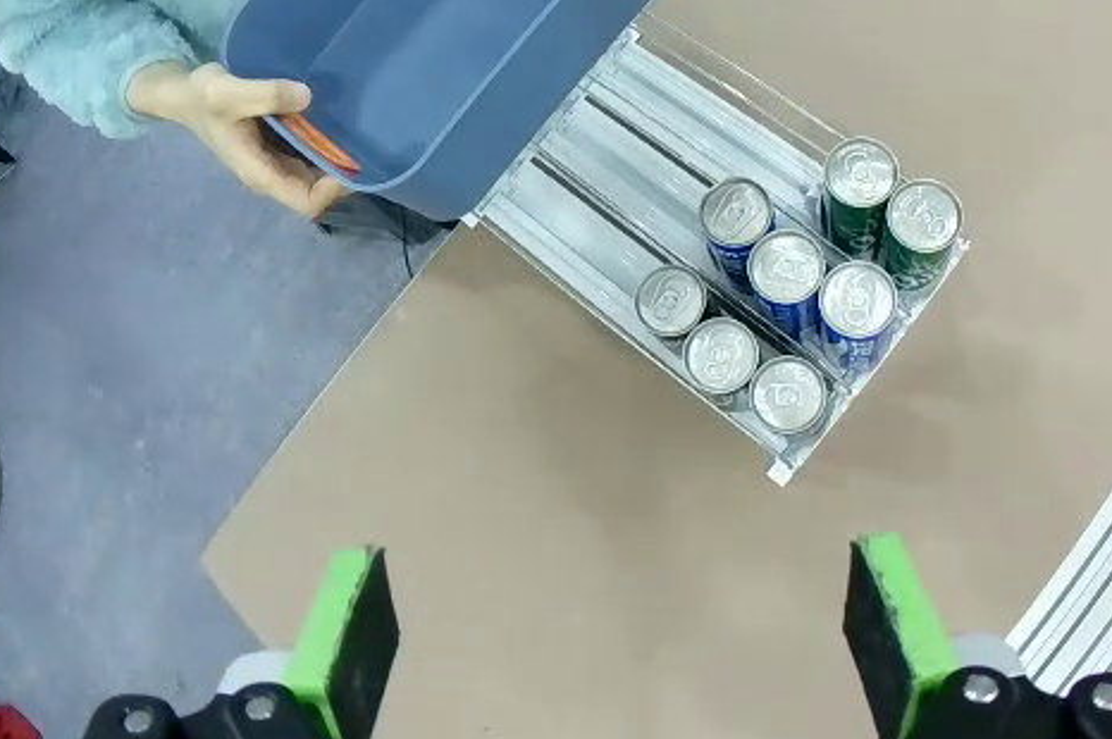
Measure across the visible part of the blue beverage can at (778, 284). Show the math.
True size ≈ 4.6 cm
Endpoints: (750, 284), (819, 284)
Apparent size = 819 − 750 = 69 px
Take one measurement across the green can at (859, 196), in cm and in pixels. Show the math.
True size ≈ 4.4 cm
Endpoints: (824, 187), (886, 204)
Apparent size = √((886 − 824)² + (204 − 187)²) = 64 px
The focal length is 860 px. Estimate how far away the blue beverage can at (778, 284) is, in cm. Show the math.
Depth = focal length × true size ÷ apparent size = 860 × 4.6 ÷ 69 = 57.3 cm
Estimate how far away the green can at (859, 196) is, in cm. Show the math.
Depth = focal length × true size ÷ apparent size = 860 × 4.4 ÷ 64 = 59.1 cm
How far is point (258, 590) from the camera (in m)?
0.739
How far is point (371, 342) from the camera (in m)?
0.774
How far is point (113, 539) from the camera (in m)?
1.773
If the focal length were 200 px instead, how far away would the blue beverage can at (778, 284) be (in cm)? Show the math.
Depth = focal length × true size ÷ apparent size = 200 × 4.6 ÷ 69 = 13.3 cm
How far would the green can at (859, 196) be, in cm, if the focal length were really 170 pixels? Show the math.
Depth = focal length × true size ÷ apparent size = 170 × 4.4 ÷ 64 = 11.7 cm
